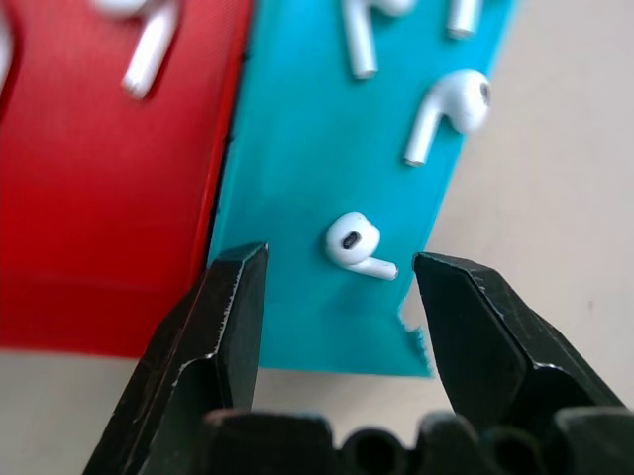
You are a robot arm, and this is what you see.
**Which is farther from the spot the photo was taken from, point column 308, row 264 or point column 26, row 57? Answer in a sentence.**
Point column 308, row 264 is the farther one.

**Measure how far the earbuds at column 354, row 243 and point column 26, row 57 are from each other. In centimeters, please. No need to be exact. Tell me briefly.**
Approximately 9 cm.

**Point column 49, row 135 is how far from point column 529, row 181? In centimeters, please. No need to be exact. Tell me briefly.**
Close to 14 cm.

